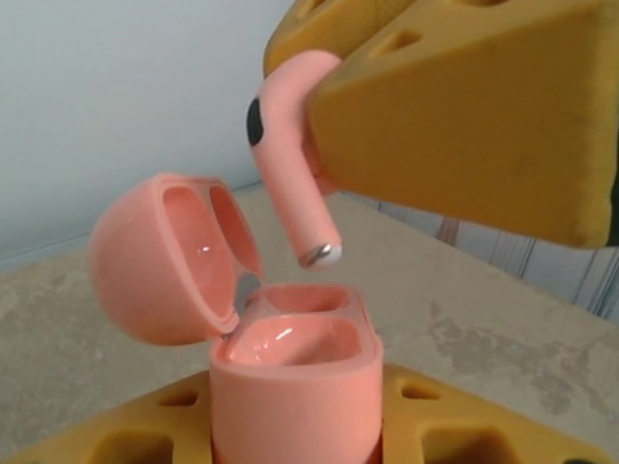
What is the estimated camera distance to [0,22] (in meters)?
0.54

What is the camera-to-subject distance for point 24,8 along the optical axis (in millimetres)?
551

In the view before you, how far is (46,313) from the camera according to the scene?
20.33 inches

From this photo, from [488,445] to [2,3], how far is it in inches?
24.32

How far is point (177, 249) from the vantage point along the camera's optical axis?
63 mm

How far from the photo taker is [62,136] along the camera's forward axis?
0.65 metres

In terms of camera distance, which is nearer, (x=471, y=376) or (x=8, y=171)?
(x=471, y=376)

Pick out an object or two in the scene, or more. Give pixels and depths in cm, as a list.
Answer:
- salmon-pink charging case [297,423]: 6.2 cm

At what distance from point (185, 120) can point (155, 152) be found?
0.06 metres

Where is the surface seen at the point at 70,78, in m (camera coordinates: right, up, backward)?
(-0.272, 0.175, -0.628)

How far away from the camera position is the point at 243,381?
0.06 m

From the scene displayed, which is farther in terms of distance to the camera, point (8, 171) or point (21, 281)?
point (8, 171)

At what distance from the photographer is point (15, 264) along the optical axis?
58.0cm

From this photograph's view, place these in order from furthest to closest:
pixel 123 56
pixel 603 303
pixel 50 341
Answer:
pixel 603 303 → pixel 123 56 → pixel 50 341

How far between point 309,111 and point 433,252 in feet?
2.34

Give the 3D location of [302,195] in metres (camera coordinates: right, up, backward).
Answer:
(-0.001, 0.005, -0.074)

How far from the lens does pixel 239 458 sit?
0.211 feet
